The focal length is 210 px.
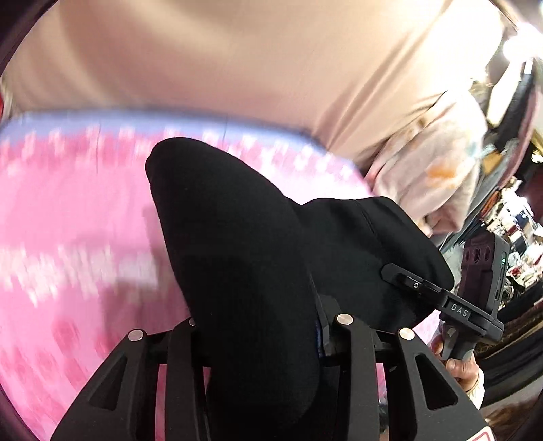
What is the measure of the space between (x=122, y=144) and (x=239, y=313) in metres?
0.42

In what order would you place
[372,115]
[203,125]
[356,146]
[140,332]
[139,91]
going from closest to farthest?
[140,332] < [139,91] < [203,125] < [372,115] < [356,146]

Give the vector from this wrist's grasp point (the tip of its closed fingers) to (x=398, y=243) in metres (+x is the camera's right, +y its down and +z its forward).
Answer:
(0.139, -0.017, 0.072)

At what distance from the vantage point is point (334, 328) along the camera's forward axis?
0.08 metres

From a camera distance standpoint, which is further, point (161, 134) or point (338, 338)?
point (161, 134)

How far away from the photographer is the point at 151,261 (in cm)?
21.7

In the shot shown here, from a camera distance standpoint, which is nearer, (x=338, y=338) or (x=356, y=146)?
(x=338, y=338)

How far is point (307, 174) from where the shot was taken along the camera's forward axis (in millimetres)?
525

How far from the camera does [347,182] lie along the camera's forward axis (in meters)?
0.61

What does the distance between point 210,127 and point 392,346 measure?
530mm

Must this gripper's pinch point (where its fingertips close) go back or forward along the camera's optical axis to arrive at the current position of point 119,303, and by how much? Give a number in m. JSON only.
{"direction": "forward", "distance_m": 0.041}

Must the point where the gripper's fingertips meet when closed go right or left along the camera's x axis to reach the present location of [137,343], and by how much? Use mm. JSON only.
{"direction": "left", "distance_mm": 50}

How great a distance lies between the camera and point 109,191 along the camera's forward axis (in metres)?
0.24

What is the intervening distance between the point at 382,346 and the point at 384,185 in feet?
2.25

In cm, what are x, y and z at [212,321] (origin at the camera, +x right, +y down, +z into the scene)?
(-2.1, 3.3, 6.8)

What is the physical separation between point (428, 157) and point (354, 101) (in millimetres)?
311

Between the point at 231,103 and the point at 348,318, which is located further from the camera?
the point at 231,103

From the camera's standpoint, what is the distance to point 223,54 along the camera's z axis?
0.909 feet

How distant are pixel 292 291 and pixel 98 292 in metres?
0.22

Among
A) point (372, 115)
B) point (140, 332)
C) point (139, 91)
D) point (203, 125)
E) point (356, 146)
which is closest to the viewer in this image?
point (140, 332)

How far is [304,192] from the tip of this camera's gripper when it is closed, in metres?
0.36

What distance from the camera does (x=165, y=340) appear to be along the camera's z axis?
2.70 inches

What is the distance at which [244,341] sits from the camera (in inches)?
2.50

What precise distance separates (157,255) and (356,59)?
0.55 metres

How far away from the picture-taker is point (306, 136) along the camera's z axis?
2.032 feet

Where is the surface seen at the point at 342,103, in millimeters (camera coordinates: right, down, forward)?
(189, -338, 476)

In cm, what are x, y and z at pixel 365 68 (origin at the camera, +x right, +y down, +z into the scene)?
(22.8, -39.1, 36.9)
